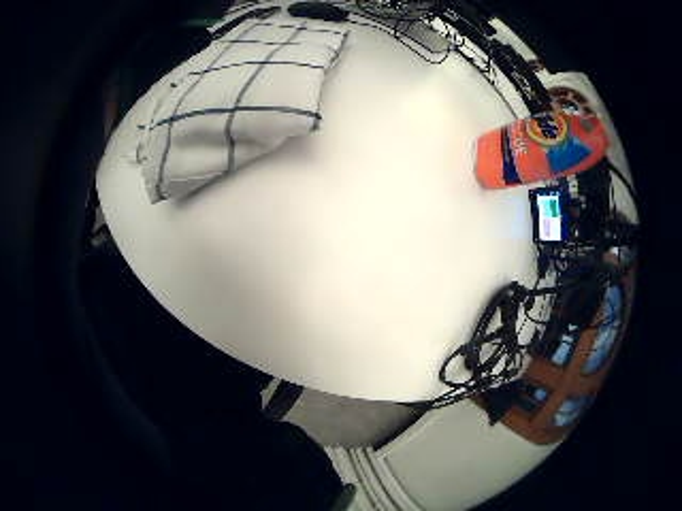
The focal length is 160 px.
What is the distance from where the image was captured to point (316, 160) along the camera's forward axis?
0.381ft

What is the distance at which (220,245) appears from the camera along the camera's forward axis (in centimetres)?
10.3

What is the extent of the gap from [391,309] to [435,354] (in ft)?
0.350

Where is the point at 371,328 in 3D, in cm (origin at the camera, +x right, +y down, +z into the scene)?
(2.2, 7.2, 12.9)

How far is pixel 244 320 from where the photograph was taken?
10.9 centimetres

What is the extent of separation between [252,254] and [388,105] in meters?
0.186

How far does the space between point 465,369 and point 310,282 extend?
0.292 m

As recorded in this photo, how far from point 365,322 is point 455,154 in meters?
0.202

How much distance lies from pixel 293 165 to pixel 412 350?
0.208 meters

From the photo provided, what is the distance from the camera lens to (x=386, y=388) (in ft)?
0.470

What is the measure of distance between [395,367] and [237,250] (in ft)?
0.616

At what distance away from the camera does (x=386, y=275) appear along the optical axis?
12.8 cm

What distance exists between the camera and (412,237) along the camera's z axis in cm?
13.2

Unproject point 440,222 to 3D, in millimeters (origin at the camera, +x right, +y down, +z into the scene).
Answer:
(90, -23, 140)

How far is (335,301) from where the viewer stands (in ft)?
0.400

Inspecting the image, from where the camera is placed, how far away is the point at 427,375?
0.156m

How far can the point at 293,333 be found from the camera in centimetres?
11.8

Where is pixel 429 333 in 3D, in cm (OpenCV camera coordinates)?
(8.9, 9.4, 14.7)
